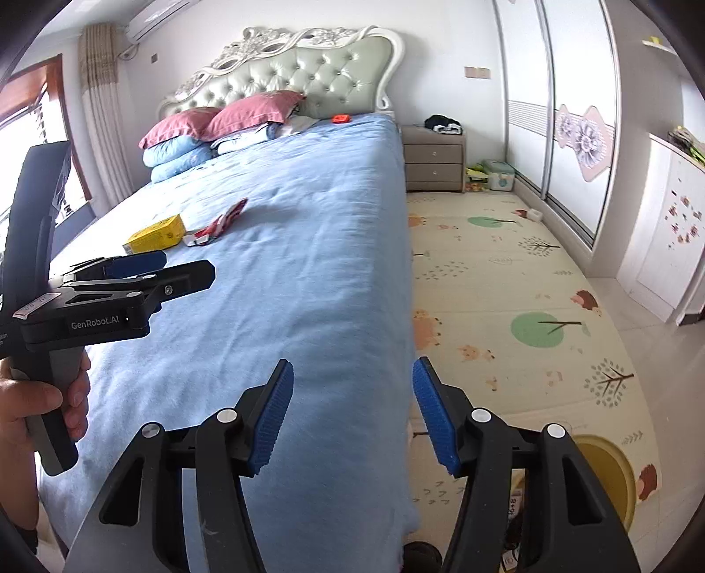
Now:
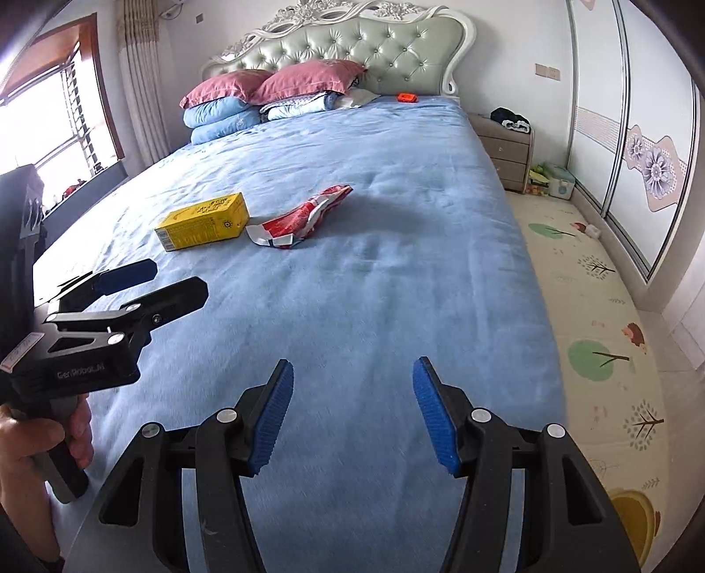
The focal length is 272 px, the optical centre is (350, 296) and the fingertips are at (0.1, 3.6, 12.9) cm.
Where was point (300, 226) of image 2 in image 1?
[213, 229]
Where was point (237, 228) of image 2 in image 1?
[176, 238]
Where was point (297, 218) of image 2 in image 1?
[211, 225]
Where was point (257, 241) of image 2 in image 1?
[188, 244]
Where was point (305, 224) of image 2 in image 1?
[216, 227]
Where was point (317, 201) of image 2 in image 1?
[226, 212]
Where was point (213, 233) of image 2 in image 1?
[161, 243]
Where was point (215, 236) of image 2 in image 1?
[162, 245]
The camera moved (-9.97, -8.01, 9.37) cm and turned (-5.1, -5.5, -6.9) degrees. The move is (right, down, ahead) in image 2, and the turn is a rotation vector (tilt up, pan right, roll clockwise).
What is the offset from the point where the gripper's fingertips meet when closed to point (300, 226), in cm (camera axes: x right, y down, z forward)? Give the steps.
Match in image 1: (213, 229)
Lens distortion: too large to triangulate
Depth ≈ 26.1 cm
Right of the camera ≈ -5.0 cm
Down from the camera ≈ -7.0 cm
From the fingertips = (right, down, depth) - fingertips = (-5.0, -7.0, 26.1) - (0.1, 3.6, 12.9) = (-5.1, -10.6, 13.2) cm
Would closing now pinch that exact spot? no
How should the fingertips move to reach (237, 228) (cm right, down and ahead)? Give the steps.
Match in image 1: (176, 238)
Lens distortion: too large to triangulate
Depth ≈ 28.6 cm
Right of the camera ≈ -13.0 cm
Down from the camera ≈ -7.8 cm
From the fingertips = (right, down, depth) - fingertips = (-13.0, -7.8, 28.6) - (0.1, 3.6, 12.9) = (-13.1, -11.4, 15.7) cm
Would closing now pinch that exact spot? no
